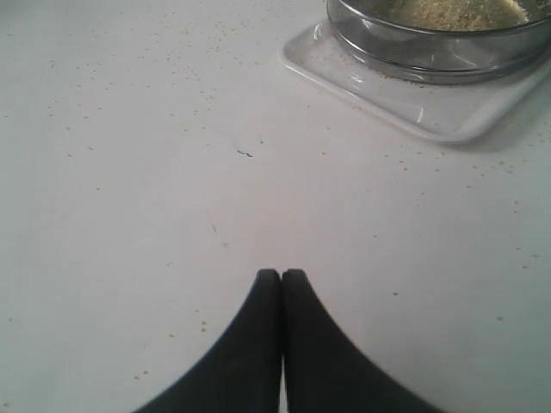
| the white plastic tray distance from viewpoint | 31.2 cm |
